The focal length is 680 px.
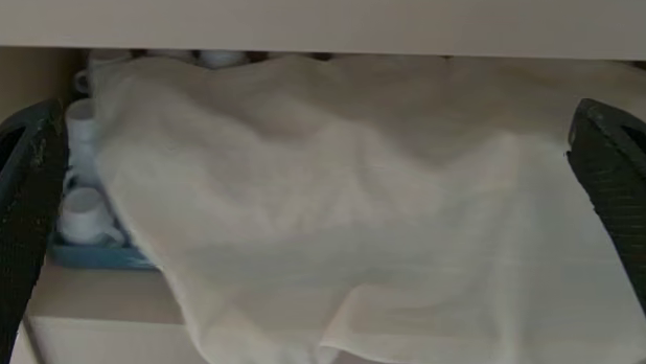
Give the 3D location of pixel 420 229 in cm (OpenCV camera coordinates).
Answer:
(11.3, 5.5, 81.8)

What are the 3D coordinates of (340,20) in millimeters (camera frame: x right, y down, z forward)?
(13, -134, 560)

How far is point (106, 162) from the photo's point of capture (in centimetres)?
82.1

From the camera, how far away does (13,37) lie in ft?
1.878

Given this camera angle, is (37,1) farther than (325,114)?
No

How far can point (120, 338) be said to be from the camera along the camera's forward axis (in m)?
0.847

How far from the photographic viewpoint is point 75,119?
853 millimetres

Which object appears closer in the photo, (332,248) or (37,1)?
(37,1)

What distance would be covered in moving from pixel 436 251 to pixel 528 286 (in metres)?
0.112

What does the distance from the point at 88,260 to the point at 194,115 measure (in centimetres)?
24.5

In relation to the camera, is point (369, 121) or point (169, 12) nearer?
point (169, 12)

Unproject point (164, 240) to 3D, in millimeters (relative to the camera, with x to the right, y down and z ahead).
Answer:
(-194, 69, 816)

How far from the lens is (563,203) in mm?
808

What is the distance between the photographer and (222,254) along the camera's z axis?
833 millimetres

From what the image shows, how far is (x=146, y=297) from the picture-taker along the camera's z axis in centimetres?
85.8

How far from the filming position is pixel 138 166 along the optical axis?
814 mm

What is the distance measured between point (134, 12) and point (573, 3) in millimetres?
356

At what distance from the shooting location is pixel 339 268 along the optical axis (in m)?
0.852

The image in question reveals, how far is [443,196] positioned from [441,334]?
16.8cm

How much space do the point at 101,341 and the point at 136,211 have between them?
18.0 cm

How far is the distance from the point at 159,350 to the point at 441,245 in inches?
14.86
